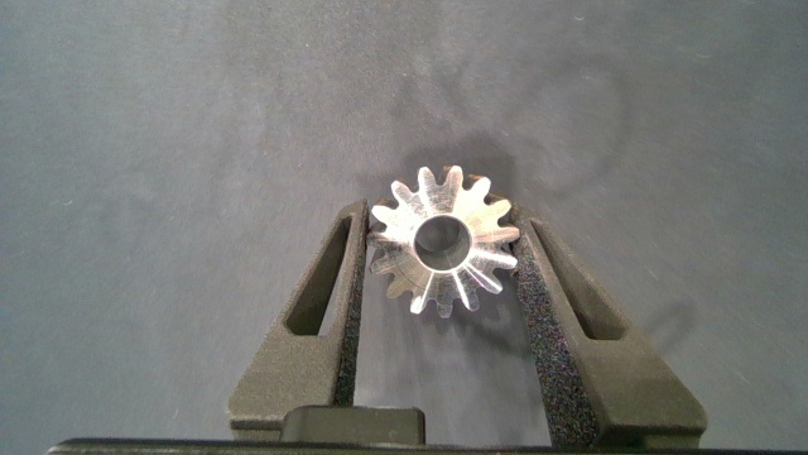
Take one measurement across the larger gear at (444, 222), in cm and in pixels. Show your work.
True size ≈ 4.2 cm
Edge pixels: (436, 305), (451, 167)
Size in the image = √((451 - 436)² + (305 - 167)²) = 139 px
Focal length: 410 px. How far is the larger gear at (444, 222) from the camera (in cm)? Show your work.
Distance from the camera = focal length × true size / size in the image = 410 × 4.2 / 139 = 12.4 cm
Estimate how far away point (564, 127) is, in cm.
15.5
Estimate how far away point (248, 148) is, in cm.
16.3
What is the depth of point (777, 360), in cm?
16.3
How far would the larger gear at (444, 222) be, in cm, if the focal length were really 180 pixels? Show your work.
Distance from the camera = focal length × true size / size in the image = 180 × 4.2 / 139 = 5.4 cm
